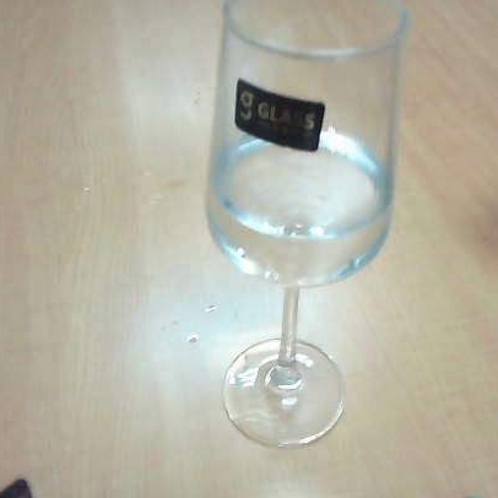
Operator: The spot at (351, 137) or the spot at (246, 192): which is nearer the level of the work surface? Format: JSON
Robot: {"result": "spot at (246, 192)"}
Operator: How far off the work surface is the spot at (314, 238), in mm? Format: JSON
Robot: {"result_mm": 155}
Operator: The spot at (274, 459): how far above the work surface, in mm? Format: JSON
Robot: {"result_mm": 0}
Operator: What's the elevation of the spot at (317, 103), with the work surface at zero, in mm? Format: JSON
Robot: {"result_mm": 207}
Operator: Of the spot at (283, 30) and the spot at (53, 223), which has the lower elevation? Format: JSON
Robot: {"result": "spot at (53, 223)"}
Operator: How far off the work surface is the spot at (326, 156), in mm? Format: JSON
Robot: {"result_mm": 189}
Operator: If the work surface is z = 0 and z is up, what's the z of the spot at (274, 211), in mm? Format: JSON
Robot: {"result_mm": 164}
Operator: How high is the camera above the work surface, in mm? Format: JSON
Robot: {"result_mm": 291}
